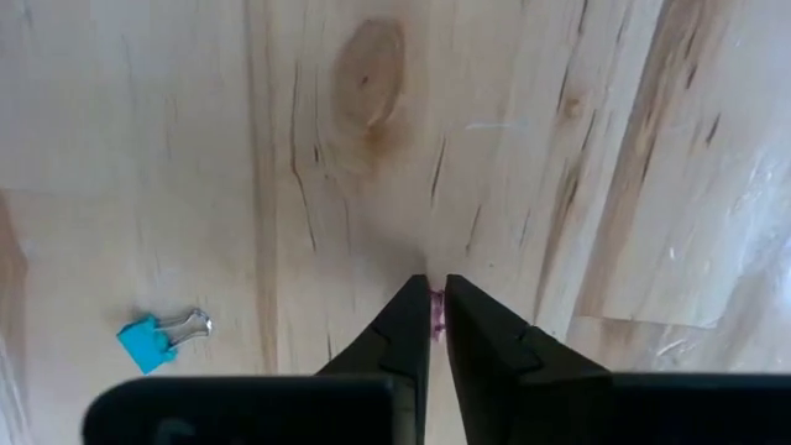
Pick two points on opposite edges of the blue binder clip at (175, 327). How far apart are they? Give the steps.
True span ~ 2.6 cm
Endpoints: (130, 353), (204, 312)
Span in the image = sqrt((204 - 130)**2 + (353 - 312)**2) = 85 px
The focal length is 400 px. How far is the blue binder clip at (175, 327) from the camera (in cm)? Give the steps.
Depth = focal length * true span / span in the image = 400 * 2.6 / 85 = 12.2 cm
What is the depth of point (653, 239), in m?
0.110
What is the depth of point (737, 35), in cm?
9.2
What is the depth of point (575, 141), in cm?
10.2
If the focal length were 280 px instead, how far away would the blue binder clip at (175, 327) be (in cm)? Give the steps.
Depth = focal length * true span / span in the image = 280 * 2.6 / 85 = 8.6 cm
